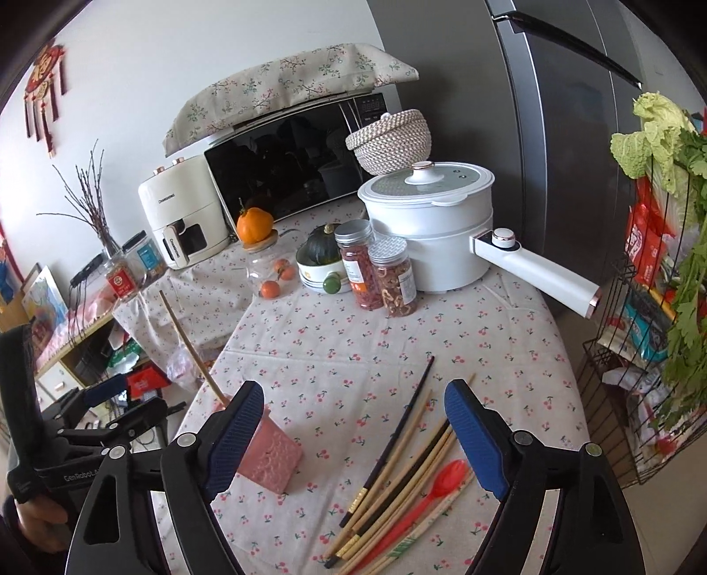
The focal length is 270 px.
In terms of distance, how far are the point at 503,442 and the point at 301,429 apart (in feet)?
1.008

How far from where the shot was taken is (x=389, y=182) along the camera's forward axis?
436 mm

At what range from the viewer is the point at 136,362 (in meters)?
0.733

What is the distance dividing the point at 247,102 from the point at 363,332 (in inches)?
21.28

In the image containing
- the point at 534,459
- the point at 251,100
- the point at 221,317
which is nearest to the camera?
the point at 534,459

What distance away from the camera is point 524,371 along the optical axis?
0.300 m

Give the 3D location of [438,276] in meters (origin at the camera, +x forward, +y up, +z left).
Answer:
(0.420, 0.056, -0.132)

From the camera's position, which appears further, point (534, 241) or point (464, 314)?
point (534, 241)

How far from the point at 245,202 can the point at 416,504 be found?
0.661 meters

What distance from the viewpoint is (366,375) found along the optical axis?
0.373 m

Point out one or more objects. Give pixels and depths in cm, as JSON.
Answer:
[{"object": "loose chopsticks", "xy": [397, 480], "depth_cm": 24.6}, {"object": "tablecloth", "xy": [464, 336], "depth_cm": 37.4}]

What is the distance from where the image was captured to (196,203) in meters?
0.591

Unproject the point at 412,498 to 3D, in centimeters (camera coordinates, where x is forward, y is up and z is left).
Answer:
(22.4, -18.9, -5.7)

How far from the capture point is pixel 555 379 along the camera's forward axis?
0.270m

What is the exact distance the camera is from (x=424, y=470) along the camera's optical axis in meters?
0.247

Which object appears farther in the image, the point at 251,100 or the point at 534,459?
the point at 251,100

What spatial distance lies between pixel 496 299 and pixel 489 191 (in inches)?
6.88

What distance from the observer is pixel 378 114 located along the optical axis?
52.2 centimetres
